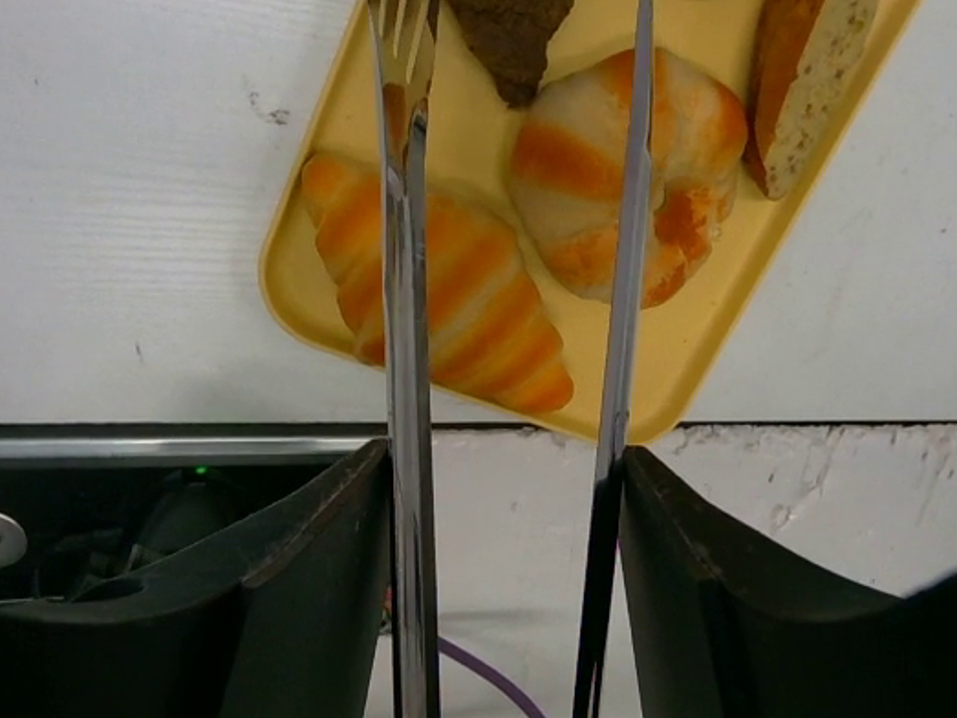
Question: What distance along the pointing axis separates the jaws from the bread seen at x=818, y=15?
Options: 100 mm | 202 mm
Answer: 202 mm

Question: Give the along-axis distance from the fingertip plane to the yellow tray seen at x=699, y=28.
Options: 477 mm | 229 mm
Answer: 229 mm

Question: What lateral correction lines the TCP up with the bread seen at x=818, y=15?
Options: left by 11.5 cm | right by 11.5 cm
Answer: right by 11.5 cm

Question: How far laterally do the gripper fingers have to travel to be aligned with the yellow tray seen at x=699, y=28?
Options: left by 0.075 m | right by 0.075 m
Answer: right by 0.075 m

